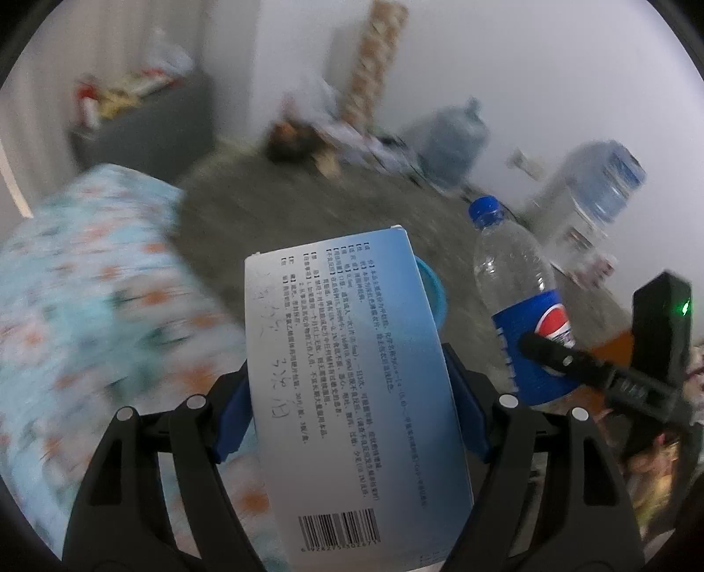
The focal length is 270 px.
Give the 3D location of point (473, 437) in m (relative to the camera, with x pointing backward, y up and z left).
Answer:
(-0.068, -0.049, -0.037)

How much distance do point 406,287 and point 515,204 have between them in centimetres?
156.9

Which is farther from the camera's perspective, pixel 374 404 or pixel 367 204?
pixel 367 204

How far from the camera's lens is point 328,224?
93.7 centimetres

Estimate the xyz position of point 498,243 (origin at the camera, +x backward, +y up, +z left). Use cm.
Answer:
(-18.1, 2.8, -10.8)

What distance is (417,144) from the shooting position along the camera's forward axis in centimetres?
129.3

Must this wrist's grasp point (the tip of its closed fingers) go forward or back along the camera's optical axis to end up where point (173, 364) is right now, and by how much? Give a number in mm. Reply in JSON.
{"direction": "forward", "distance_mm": 33}

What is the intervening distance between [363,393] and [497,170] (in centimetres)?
150.5

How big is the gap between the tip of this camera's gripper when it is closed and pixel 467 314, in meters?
0.832

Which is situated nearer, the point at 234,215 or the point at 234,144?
the point at 234,215

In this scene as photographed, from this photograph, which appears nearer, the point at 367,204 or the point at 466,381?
the point at 466,381

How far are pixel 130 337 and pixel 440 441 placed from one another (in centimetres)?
22.8

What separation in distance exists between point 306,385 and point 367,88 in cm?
133.6

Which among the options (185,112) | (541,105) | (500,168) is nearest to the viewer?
(185,112)

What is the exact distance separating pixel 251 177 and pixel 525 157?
132.1 centimetres

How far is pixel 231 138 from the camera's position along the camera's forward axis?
1.073 metres

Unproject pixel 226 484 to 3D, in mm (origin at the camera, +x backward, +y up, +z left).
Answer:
(-127, -135, 84)

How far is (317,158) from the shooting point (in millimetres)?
1099

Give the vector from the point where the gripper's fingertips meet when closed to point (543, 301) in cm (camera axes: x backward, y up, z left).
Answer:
(-2.4, 2.1, -13.2)

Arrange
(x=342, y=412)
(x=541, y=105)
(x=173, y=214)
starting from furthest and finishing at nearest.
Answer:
1. (x=541, y=105)
2. (x=173, y=214)
3. (x=342, y=412)

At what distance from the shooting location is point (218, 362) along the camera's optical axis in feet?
0.577

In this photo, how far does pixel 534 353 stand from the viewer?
143 millimetres

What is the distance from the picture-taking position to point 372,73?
0.966 meters

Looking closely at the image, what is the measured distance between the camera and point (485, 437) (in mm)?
61

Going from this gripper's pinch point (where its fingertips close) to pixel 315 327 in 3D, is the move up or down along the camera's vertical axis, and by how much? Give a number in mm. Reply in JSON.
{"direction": "up", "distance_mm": 18}

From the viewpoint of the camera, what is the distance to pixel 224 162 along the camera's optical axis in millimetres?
1020

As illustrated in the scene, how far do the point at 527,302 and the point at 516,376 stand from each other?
55mm
